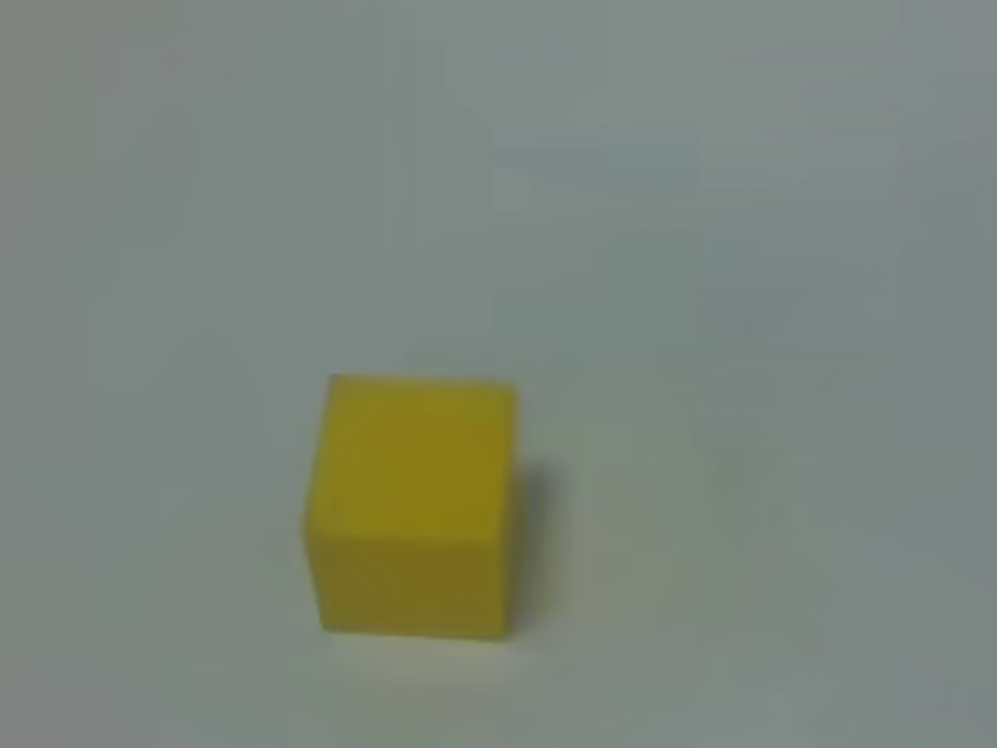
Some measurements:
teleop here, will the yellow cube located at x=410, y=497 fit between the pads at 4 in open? Yes.
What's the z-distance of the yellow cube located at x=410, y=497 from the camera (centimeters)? Around 38.4 cm.
